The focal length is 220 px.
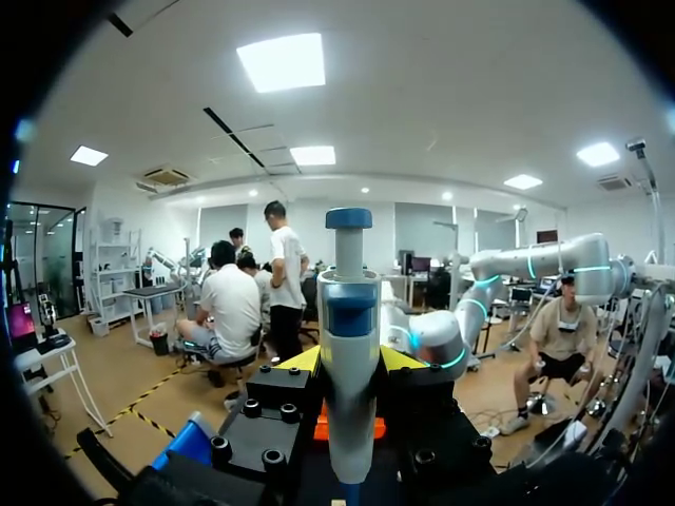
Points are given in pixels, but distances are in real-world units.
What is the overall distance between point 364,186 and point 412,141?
1.77 m

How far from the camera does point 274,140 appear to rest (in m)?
2.37

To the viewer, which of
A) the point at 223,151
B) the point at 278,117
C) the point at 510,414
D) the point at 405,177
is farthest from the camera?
the point at 405,177

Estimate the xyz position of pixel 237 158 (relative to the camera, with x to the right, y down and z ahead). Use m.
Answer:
(-1.619, -1.541, 2.747)

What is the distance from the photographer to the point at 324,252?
5.29 m

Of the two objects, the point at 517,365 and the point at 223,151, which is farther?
the point at 223,151

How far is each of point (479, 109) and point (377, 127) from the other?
114.1 cm

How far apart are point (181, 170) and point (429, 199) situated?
16.825 ft

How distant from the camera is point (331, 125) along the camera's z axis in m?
2.14

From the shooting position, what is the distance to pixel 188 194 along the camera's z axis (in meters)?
3.63

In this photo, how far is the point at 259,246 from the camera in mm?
5309

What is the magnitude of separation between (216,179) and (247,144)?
64.72 inches

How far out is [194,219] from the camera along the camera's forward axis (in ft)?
17.41

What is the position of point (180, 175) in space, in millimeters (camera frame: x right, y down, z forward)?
(-2841, -1495, 2804)

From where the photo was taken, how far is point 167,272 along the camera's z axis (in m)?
3.12

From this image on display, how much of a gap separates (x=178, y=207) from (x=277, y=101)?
4845mm

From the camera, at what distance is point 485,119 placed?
162.5 centimetres

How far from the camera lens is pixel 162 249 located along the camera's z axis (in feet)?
13.13

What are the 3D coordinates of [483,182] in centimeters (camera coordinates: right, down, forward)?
(264.0, -157.0, 359.0)

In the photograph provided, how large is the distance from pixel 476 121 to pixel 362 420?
262.8cm

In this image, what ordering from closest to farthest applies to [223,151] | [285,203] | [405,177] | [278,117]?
[278,117]
[223,151]
[405,177]
[285,203]

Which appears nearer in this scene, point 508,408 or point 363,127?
point 508,408

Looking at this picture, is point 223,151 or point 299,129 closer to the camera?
point 299,129
